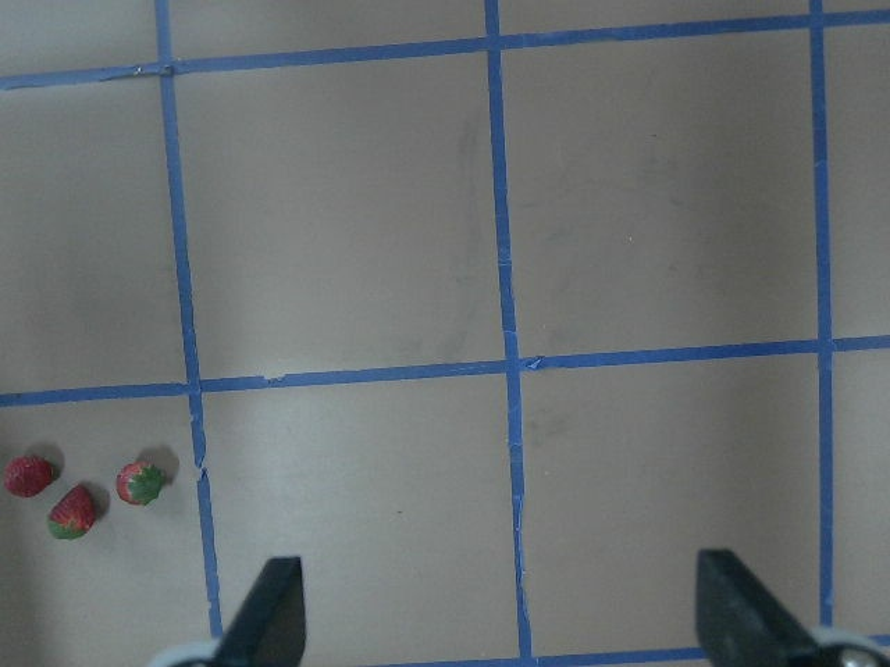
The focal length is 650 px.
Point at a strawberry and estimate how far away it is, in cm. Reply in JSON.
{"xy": [73, 517], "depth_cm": 47.6}
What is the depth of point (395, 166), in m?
0.475
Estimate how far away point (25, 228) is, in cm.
48.2
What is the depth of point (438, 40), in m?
0.466
